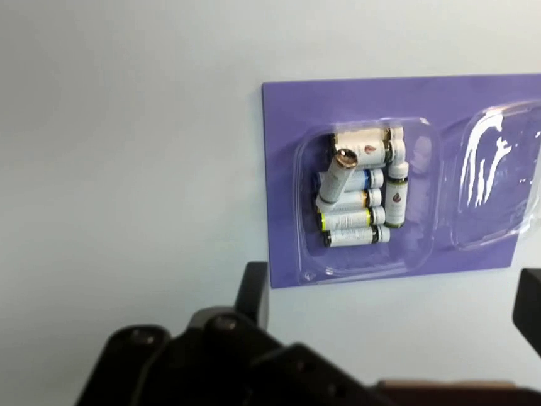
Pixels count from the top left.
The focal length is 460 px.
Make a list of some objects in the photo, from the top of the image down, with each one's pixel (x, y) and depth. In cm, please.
1. white plastic object: [396, 133], 49.2 cm
2. small glass bottle: [343, 165], 44.5 cm
3. white plastic object: [400, 170], 51.5 cm
4. small glass bottle: [397, 182], 52.0 cm
5. small glass bottle: [374, 216], 53.4 cm
6. small glass bottle: [372, 235], 54.6 cm
7. clear plastic container: [317, 263], 57.8 cm

